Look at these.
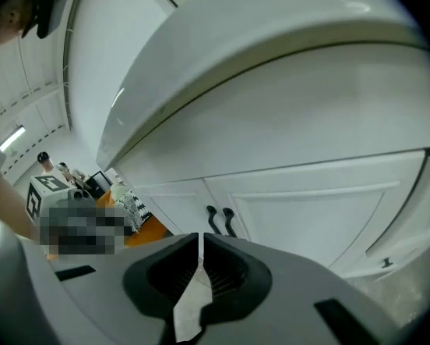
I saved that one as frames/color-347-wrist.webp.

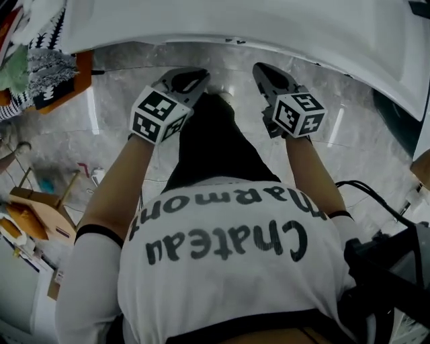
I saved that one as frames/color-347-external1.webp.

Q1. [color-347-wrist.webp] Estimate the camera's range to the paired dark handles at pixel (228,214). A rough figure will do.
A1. 188 mm

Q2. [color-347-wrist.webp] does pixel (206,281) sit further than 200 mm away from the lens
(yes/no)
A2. yes

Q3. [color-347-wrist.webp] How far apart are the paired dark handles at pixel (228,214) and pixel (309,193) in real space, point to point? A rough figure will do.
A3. 121 mm

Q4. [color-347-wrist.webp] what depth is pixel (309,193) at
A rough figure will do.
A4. 113 mm

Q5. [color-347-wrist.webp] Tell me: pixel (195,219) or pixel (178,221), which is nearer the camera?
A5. pixel (195,219)

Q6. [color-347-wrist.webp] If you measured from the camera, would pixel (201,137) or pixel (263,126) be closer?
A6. pixel (263,126)

